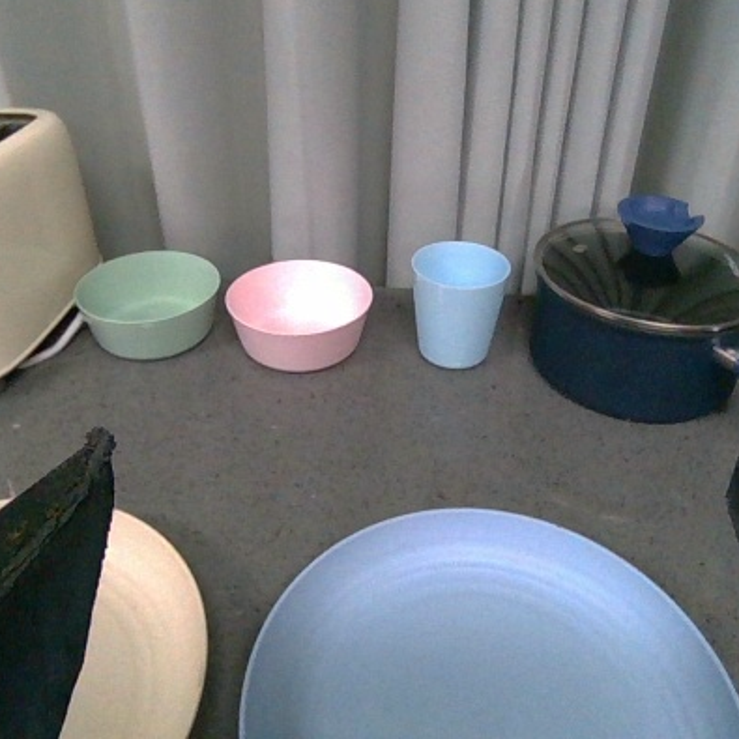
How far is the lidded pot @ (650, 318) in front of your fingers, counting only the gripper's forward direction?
Around 34.3 cm

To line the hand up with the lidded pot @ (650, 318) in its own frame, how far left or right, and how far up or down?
Right by 18.6 cm and down by 18.7 cm

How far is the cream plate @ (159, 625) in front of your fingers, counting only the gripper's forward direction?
Around 16.2 cm

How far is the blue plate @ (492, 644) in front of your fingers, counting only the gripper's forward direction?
Around 16.3 cm

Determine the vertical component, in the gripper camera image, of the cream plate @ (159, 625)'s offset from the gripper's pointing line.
Down by 25.6 cm

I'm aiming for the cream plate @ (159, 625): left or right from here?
Left

